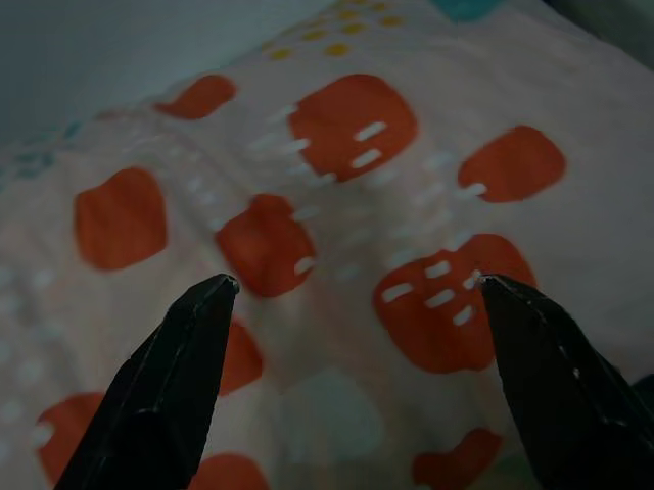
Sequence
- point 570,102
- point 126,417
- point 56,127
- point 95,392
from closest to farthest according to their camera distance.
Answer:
point 126,417 < point 95,392 < point 570,102 < point 56,127

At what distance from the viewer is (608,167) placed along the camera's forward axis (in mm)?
243

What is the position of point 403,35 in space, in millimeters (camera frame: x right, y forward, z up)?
(48, 275, 138)

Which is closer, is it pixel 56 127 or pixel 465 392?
pixel 465 392

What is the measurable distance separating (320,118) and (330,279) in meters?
0.098

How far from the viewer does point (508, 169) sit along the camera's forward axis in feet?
0.778

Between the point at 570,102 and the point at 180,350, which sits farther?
the point at 570,102

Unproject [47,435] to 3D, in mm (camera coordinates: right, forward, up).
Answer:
(-142, 208, -97)

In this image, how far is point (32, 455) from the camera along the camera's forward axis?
8.14 inches

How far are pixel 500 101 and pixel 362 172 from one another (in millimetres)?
97

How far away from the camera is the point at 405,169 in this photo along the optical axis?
0.773 ft

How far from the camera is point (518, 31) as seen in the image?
272mm

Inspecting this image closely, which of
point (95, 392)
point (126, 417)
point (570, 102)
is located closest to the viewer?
point (126, 417)

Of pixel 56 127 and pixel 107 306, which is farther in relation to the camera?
pixel 56 127

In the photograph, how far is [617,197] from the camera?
240 mm

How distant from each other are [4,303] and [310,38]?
243 millimetres

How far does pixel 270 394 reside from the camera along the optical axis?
21.3 centimetres

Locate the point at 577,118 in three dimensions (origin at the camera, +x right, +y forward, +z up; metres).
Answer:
(0.149, 0.249, 0.075)

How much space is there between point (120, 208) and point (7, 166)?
0.091 metres

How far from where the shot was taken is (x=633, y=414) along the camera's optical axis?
2.52 inches

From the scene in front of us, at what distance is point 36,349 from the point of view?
0.217m

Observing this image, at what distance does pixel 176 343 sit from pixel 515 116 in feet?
0.784

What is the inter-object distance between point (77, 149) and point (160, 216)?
0.284 ft
